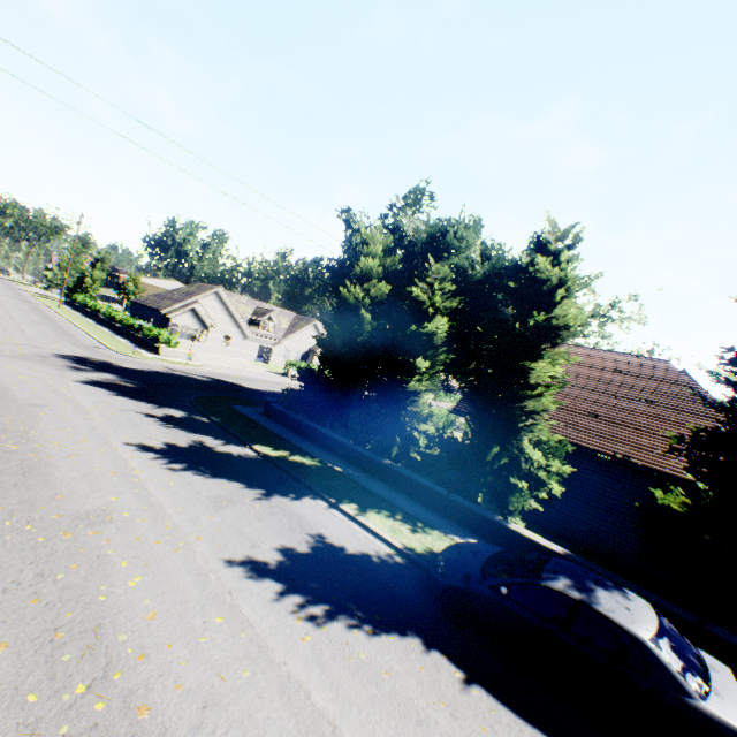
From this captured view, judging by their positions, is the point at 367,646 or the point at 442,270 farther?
the point at 442,270

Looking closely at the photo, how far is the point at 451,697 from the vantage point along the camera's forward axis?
547 centimetres

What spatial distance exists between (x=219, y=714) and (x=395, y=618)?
339cm

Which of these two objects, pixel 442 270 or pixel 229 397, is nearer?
pixel 442 270

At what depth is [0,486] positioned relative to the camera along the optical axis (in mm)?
7531

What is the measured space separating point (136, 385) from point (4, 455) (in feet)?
34.3

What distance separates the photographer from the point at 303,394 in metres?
17.8

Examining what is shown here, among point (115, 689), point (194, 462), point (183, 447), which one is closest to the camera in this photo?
point (115, 689)

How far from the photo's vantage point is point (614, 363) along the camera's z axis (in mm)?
17016

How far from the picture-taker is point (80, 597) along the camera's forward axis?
5438 mm

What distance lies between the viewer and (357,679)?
5320 millimetres

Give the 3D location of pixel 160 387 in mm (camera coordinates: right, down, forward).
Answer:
(-11034, 1009, 19562)

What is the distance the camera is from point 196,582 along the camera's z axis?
637cm

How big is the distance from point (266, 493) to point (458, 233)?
1534 cm

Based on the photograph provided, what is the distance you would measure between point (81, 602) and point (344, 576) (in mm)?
4453

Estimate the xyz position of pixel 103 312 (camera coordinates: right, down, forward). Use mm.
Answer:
(-31266, -6579, 43406)

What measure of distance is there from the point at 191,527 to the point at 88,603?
8.36ft

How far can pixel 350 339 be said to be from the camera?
1786 cm

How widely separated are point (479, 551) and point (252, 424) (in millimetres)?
11917

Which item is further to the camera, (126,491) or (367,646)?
(126,491)

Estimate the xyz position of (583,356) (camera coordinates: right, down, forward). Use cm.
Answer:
(1045, -59, 1794)

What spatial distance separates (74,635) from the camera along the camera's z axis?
15.9 ft

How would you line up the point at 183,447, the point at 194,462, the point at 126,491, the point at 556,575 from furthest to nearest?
1. the point at 183,447
2. the point at 194,462
3. the point at 126,491
4. the point at 556,575
